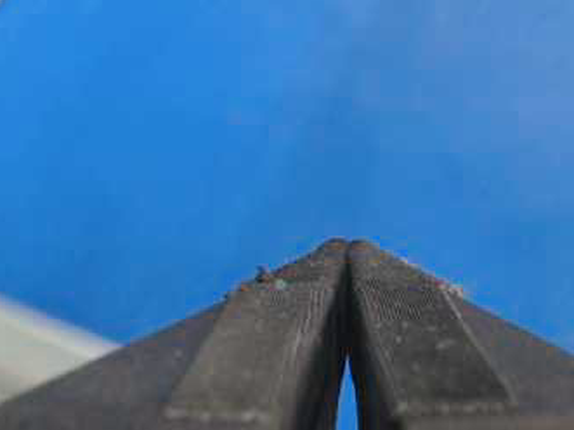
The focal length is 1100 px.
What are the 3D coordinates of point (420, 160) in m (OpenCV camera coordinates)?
(0.034, -0.014, 0.277)

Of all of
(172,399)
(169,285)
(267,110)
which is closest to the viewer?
(172,399)

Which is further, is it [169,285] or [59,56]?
[59,56]

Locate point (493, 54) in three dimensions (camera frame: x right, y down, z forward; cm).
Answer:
(5.6, -4.3, 29.7)

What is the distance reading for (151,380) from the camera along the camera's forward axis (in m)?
0.086

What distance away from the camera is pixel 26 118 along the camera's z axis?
0.929 ft

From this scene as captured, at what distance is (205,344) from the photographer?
0.097m

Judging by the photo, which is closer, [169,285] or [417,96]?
[169,285]

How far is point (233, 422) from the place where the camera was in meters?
0.075

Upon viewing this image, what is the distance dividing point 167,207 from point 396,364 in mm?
182

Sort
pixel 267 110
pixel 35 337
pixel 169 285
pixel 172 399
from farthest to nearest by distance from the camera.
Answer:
pixel 267 110, pixel 169 285, pixel 35 337, pixel 172 399

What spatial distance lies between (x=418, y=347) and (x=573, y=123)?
201mm

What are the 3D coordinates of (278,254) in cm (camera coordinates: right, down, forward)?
(-0.2, 0.9, 26.1)

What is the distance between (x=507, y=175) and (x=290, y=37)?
0.071 meters

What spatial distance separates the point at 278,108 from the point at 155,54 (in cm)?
3.7

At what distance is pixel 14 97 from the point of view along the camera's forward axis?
11.29 inches

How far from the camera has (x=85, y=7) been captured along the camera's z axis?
0.305 metres

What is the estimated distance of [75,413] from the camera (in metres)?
0.077

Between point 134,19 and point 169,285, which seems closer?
point 169,285

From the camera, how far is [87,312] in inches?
9.93

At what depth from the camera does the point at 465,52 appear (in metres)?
0.297

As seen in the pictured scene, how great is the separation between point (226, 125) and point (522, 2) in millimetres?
93
